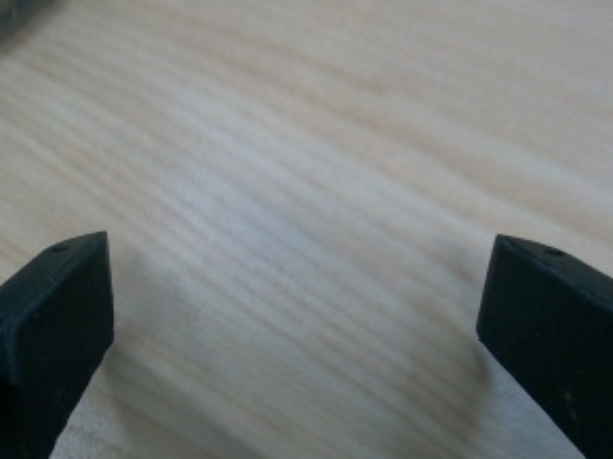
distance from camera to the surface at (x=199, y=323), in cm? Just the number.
10.3
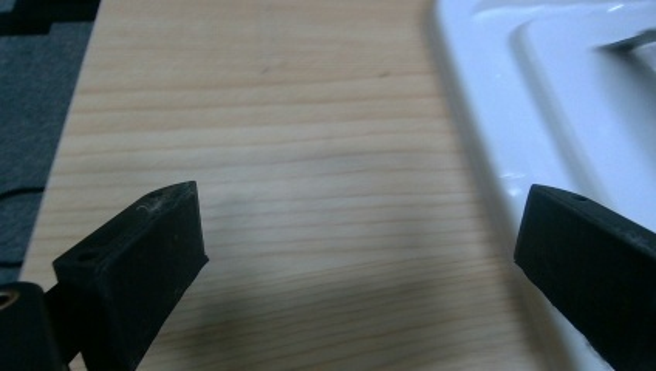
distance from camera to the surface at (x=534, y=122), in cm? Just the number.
14.7
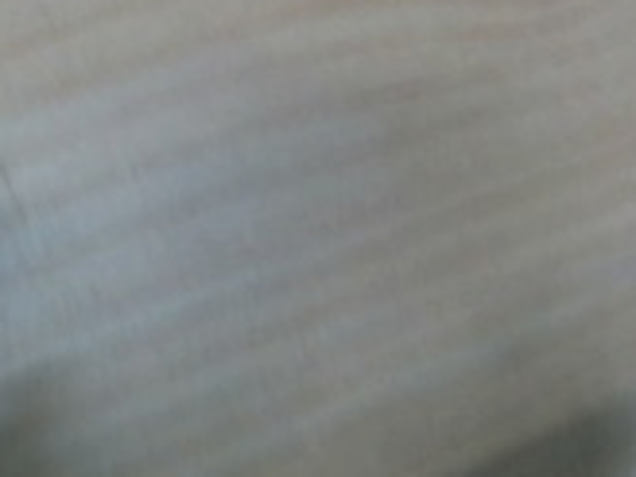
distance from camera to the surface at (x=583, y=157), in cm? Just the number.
12.9
